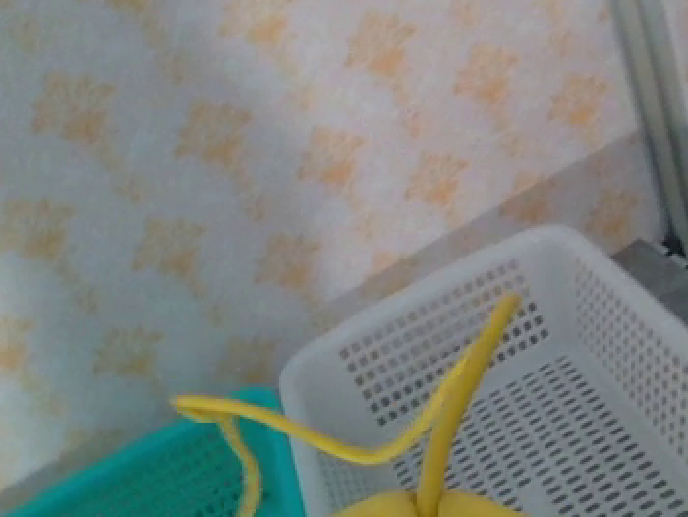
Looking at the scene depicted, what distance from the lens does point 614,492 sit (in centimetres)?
51.4

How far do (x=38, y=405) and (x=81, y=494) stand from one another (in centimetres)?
7.7

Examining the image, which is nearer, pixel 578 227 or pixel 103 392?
pixel 103 392

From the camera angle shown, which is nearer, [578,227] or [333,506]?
[333,506]

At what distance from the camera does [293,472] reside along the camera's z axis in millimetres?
524

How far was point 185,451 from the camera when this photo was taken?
2.032ft

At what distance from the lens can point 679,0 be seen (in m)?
0.57

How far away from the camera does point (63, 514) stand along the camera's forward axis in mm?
620

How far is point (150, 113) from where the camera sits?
1.837ft

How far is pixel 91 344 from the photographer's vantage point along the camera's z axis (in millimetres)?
622

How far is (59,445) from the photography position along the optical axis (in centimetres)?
65.1

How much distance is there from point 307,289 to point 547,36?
0.29m

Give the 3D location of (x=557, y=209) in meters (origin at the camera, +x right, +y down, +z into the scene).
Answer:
(0.197, -0.045, 0.691)

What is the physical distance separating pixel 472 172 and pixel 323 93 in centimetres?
14.9

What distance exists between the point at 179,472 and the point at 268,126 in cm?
27.9

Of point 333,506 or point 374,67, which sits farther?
point 374,67

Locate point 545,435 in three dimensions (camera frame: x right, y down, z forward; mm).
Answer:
(155, 136, 579)
